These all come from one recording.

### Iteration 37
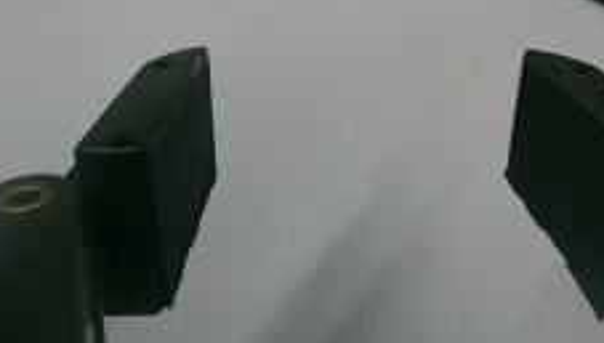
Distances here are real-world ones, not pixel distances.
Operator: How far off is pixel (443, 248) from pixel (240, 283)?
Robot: Approximately 52mm.
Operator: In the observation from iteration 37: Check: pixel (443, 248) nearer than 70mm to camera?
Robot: No

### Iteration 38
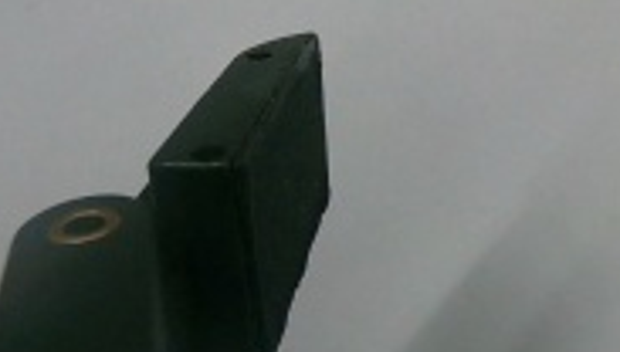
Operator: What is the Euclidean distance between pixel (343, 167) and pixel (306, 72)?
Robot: My estimate is 59mm.
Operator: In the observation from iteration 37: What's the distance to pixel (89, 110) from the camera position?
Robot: Pixel (89, 110) sits about 166mm away.
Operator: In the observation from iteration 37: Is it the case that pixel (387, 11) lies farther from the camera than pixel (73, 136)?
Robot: Yes
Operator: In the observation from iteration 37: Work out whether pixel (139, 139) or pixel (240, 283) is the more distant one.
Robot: That would be pixel (240, 283).
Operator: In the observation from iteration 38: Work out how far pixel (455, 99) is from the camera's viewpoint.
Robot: Somewhere near 164mm.
